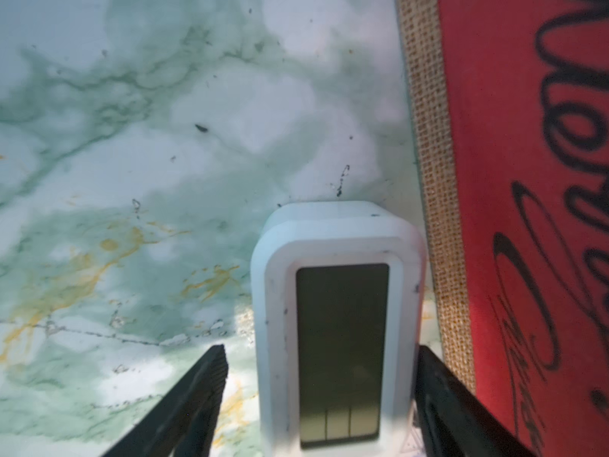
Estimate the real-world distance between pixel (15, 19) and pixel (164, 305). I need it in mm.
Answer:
93
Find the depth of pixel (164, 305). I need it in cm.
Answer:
10.2
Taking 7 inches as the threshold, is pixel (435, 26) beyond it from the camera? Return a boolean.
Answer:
false
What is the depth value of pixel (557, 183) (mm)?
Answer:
60
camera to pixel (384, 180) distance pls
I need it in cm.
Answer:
9.9
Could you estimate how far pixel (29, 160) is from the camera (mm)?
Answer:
83
